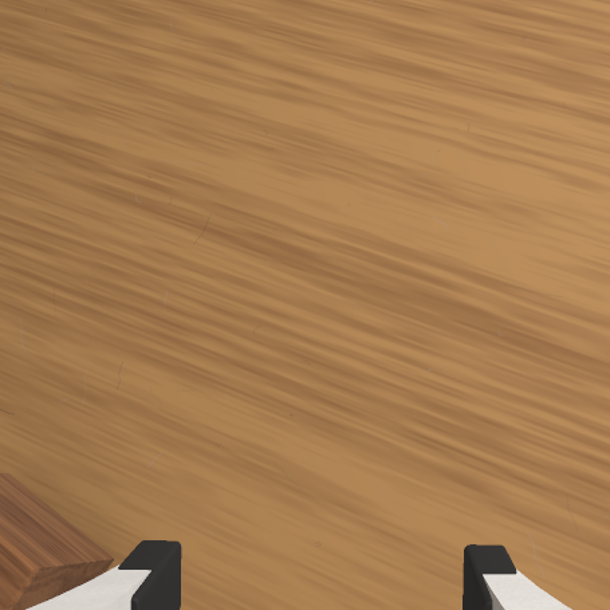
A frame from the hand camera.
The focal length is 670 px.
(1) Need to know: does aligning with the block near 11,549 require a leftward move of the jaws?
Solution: Yes
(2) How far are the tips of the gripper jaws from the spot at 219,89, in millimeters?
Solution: Looks like 210 mm.
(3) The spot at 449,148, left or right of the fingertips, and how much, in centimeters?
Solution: 4.2 cm right or so.
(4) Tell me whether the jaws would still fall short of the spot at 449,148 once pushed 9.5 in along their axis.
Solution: No
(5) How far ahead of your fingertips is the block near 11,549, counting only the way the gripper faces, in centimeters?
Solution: Estimated 3.9 cm.
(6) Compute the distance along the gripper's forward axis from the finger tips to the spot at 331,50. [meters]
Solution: Roughly 0.131 m ahead of the tips.
